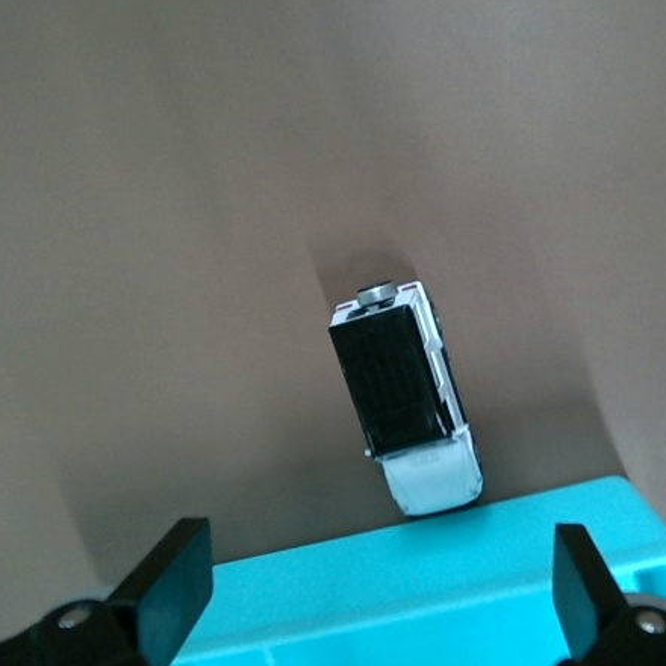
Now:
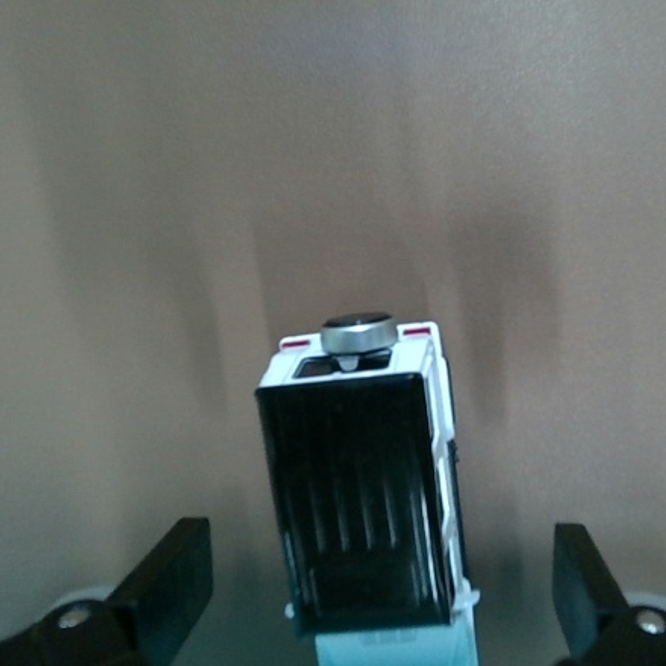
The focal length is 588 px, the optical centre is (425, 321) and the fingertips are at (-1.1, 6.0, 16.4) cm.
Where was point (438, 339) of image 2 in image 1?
[422, 290]
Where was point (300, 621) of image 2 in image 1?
[373, 449]
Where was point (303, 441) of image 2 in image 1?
[358, 351]
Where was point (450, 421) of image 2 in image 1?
[437, 335]
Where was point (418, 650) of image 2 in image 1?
[442, 465]
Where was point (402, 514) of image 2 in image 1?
[414, 380]
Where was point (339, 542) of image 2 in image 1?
[385, 400]
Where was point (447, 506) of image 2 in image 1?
[441, 379]
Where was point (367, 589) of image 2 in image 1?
[402, 423]
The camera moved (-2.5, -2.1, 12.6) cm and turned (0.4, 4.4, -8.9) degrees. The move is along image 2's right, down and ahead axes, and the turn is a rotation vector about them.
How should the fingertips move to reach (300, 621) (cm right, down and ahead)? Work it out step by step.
Match in image 1: (373, 449)
Lens distortion: small
Corrected for the turn = (373, 449) rotated by (-0.4, -4.4, 8.9) degrees = (307, 441)
Shift in y = 441 - 621 = -180 px
Pixels from centre = 441 - 321 = 120 px
Depth = (focal length * move down - pixels from centre * move ahead) / shift = (588 * (-2.1) - 120 * 12.6) / (-180) = (-1234.8 - 1512) / (-180) = -2746.8 / (-180) = 15.3 cm
Right of the camera = (x - centre x) * depth / focal length = (300 - 425) * 15.3 / 588 = -3.3 cm
Down from the camera = (y - centre y) * depth / focal length = (621 - 321) * 15.3 / 588 = 7.8 cm
From the fingertips = (right, down, depth) - fingertips = (-3.3, 7.8, 15.3) - (-1.1, 6.0, 16.4) = (-2.2, 1.8, -1.1) cm
Is that point where the fingertips would close? maybe
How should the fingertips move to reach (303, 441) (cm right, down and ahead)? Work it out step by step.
Match in image 1: (358, 351)
Lens distortion: small
Corrected for the turn = (358, 351) rotated by (-0.4, -4.4, 8.9) degrees = (308, 341)
Shift in y = 341 - 441 = -100 px
Pixels from centre = 341 - 321 = 20 px
Depth = (focal length * move down - pixels from centre * move ahead) / shift = (588 * (-2.1) - 20 * 12.6) / (-100) = (-1234.8 - 252) / (-100) = -1486.8 / (-100) = 14.9 cm
Right of the camera = (x - centre x) * depth / focal length = (303 - 425) * 14.9 / 588 = -3.1 cm
Down from the camera = (y - centre y) * depth / focal length = (441 - 321) * 14.9 / 588 = 3.0 cm
From the fingertips = (right, down, depth) - fingertips = (-3.1, 3.0, 14.9) - (-1.1, 6.0, 16.4) = (-2.0, -3.0, -1.5) cm
Is that point where the fingertips would close? no
